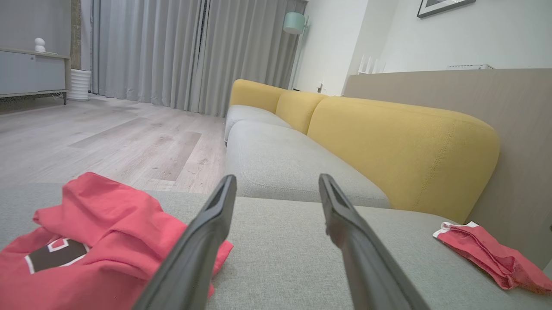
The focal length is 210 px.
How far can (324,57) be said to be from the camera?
2302mm

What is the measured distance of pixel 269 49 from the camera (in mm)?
3355

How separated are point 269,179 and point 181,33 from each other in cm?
338.3

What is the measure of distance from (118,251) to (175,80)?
361.3cm

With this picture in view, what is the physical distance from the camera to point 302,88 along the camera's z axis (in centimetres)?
285.8

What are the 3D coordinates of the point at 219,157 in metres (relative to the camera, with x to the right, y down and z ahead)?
(-0.448, -0.058, 1.687)

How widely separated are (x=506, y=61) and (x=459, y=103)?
374 mm

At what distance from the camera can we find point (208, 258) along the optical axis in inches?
2.66

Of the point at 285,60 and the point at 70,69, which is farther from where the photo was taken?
the point at 285,60

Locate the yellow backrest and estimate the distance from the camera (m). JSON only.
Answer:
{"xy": [401, 146], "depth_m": 0.796}

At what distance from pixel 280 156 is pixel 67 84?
266.7 cm

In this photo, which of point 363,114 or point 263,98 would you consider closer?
point 363,114

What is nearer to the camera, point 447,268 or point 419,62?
point 447,268

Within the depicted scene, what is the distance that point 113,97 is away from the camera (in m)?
3.066

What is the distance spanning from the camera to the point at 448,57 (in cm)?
123.2

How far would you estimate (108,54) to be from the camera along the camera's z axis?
287.2cm

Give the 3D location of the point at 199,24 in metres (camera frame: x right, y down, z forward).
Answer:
(-1.115, -2.061, 3.038)

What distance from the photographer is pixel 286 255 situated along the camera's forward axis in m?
0.286
